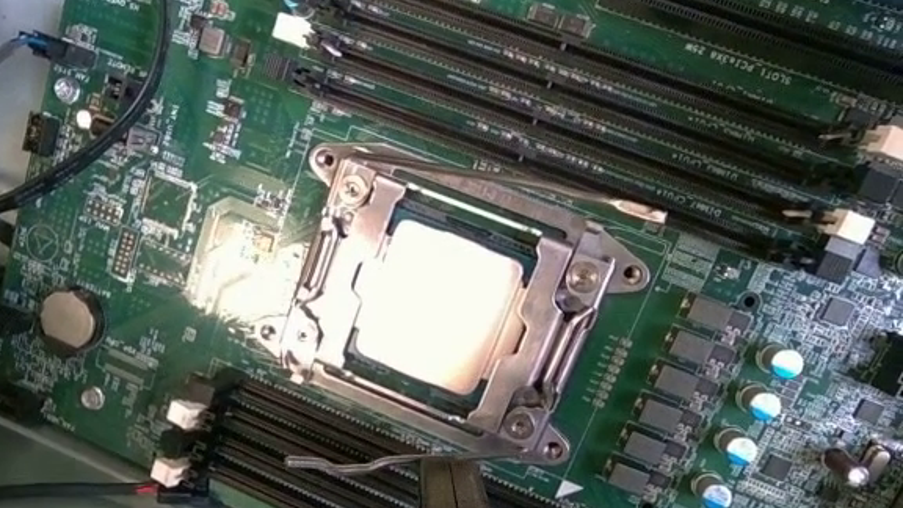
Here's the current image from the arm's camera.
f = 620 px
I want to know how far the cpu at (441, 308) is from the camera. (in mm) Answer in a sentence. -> The cpu at (441, 308) sits 175 mm from the camera.
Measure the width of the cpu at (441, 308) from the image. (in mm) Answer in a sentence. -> The cpu at (441, 308) has a width of 39 mm.
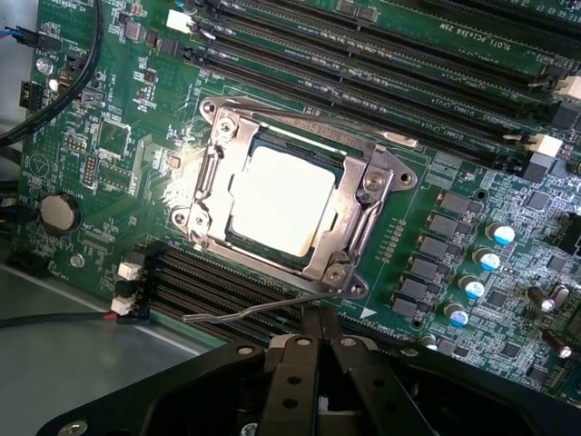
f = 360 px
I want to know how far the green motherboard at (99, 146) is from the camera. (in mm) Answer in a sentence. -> The green motherboard at (99, 146) sits 179 mm from the camera.
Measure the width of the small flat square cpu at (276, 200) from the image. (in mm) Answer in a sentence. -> The small flat square cpu at (276, 200) has a width of 43 mm.
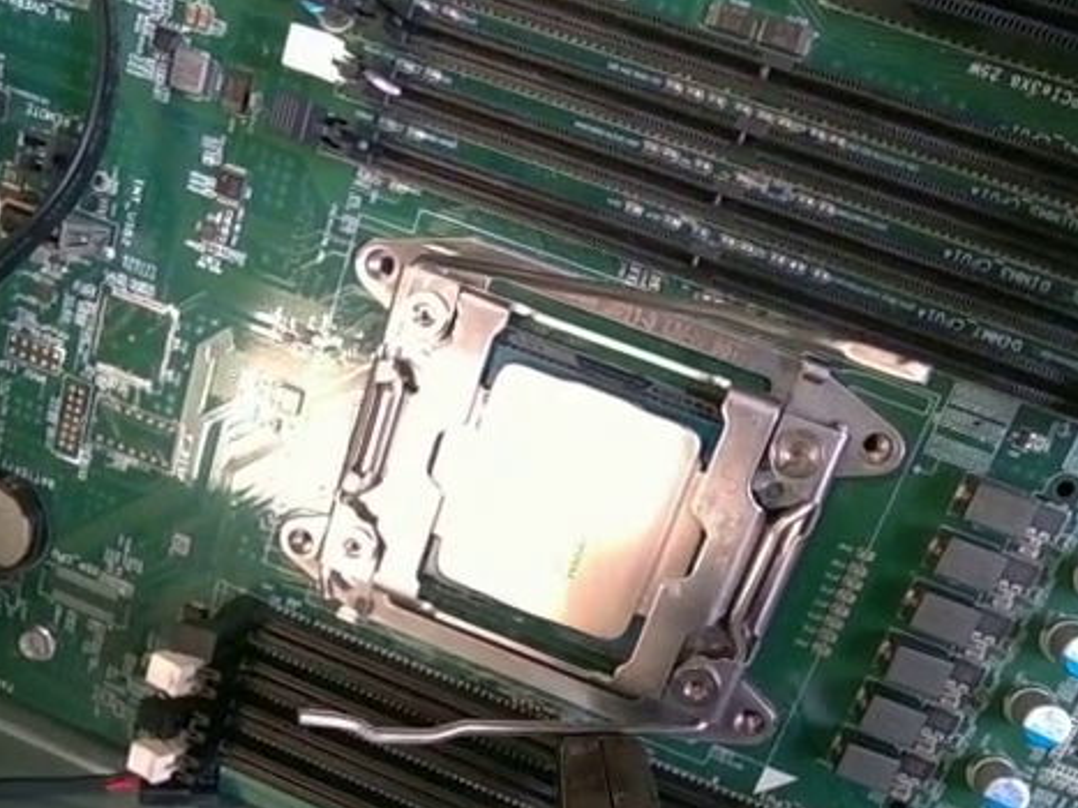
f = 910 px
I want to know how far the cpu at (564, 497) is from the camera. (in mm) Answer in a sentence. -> The cpu at (564, 497) sits 162 mm from the camera.
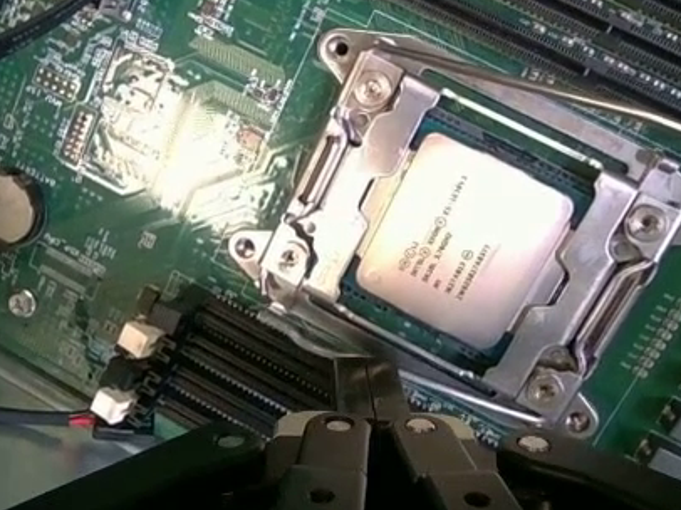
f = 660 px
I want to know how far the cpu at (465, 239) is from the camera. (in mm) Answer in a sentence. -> The cpu at (465, 239) sits 154 mm from the camera.
